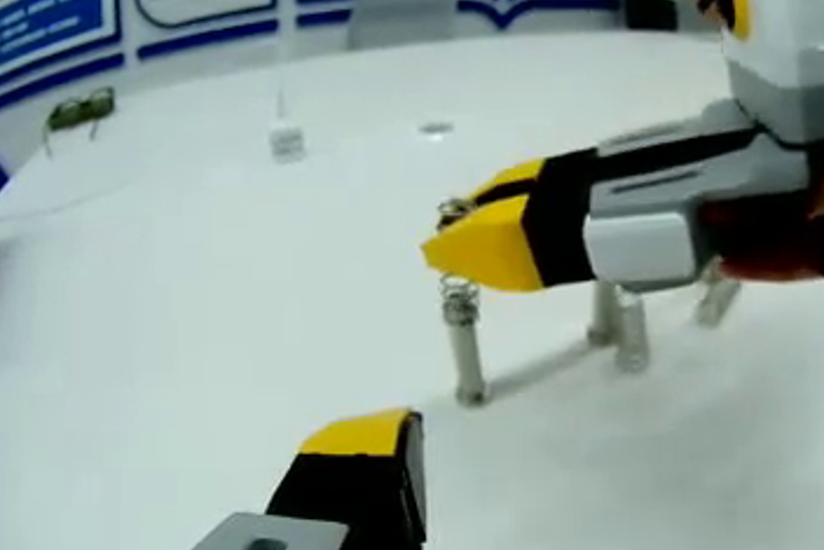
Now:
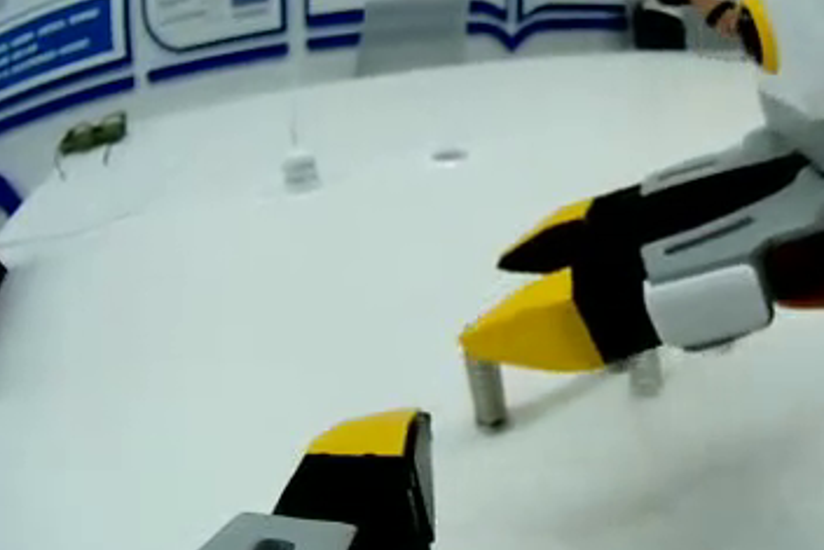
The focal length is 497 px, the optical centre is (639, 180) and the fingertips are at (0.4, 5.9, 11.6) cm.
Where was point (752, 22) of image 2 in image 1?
out of view
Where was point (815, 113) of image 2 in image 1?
[778, 82]
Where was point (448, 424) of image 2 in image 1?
[431, 400]
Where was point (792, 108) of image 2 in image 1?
[756, 77]
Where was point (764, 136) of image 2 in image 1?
[728, 107]
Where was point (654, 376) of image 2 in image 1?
[643, 354]
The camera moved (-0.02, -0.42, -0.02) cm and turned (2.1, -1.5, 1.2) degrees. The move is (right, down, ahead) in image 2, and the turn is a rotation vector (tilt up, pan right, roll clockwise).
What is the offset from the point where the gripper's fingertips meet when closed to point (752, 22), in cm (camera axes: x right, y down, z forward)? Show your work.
Match in image 1: out of view, so can't triangulate
Depth: about 14.7 cm
Right of the camera: about 3.5 cm
Down from the camera: about -4.9 cm
From the fingertips = (right, down, depth) - fingertips = (3.5, -4.9, 14.7) - (0.4, 5.9, 11.6) = (3.1, -10.8, 3.1) cm
Between the fingers? no
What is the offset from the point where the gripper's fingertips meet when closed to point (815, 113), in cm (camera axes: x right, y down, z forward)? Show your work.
Match in image 1: (778, 82)
Lens distortion: too large to triangulate
Depth: about 12.9 cm
Right of the camera: about 4.8 cm
Down from the camera: about -1.8 cm
From the fingertips = (right, down, depth) - fingertips = (4.8, -1.8, 12.9) - (0.4, 5.9, 11.6) = (4.4, -7.7, 1.3) cm
Between the fingers? no
